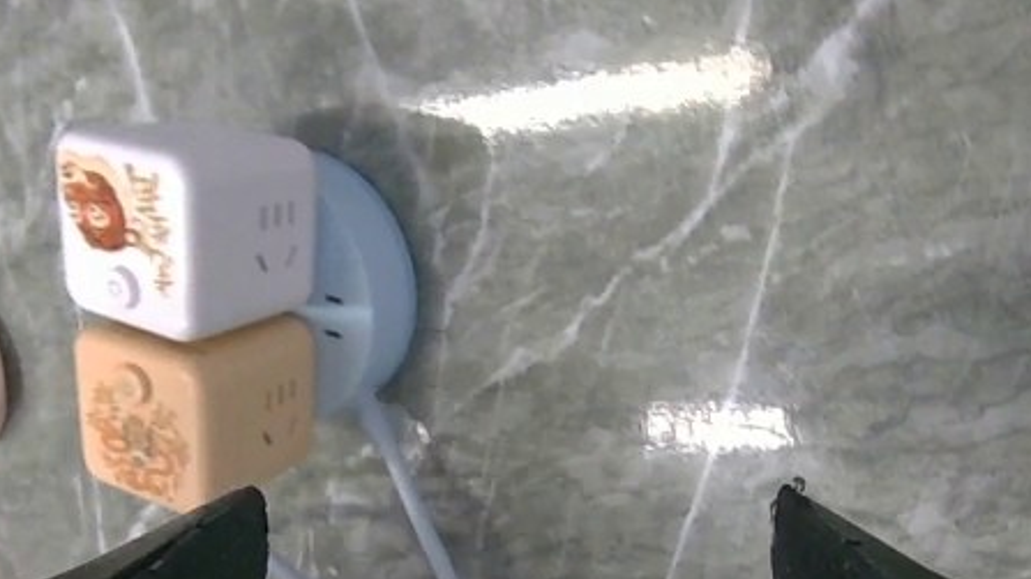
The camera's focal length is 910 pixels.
A puck slides from the white cube socket horizontally toward the left border of the image. Will it go over the image's central vertical line?
No.
Poking the tan cube plug so it moves away from the image's vertical centre line: right or left side?
Right.
